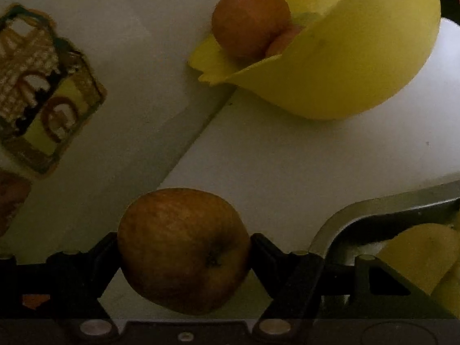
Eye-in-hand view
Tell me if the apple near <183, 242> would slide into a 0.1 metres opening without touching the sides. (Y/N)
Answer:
Y
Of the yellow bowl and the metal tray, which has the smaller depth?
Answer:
the yellow bowl
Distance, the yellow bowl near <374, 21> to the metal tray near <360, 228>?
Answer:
0.110 metres
